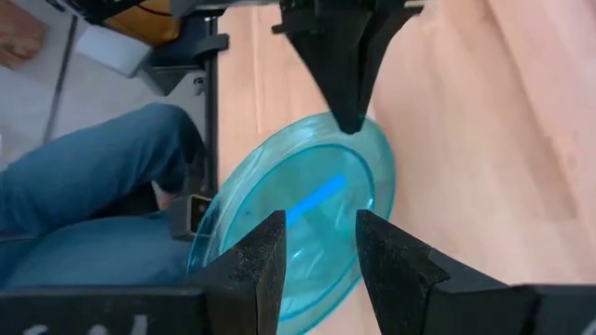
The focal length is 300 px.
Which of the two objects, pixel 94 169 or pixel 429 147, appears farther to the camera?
pixel 94 169

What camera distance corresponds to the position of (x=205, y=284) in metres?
0.057

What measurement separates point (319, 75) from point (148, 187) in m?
0.635

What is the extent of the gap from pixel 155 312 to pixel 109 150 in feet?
2.250

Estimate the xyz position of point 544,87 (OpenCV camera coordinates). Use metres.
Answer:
(0.228, -0.076, 0.273)

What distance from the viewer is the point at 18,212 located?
569 millimetres

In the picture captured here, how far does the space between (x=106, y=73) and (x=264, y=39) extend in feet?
5.894

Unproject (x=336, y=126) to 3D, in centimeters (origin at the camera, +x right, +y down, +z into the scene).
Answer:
(2.7, -2.9, 20.0)

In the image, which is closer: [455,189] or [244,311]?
[244,311]

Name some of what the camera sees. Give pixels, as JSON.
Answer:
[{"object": "plate", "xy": [298, 214]}]

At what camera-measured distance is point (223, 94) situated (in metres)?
0.405

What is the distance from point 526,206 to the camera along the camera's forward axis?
9.89 inches

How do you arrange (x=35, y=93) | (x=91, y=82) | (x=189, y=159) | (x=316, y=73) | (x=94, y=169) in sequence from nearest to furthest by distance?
(x=316, y=73), (x=94, y=169), (x=189, y=159), (x=91, y=82), (x=35, y=93)

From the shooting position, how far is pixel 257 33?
415 mm

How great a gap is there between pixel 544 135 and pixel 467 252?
12.4 cm

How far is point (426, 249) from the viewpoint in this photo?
7.4cm

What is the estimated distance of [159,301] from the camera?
35 millimetres

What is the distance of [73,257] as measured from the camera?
0.522 metres
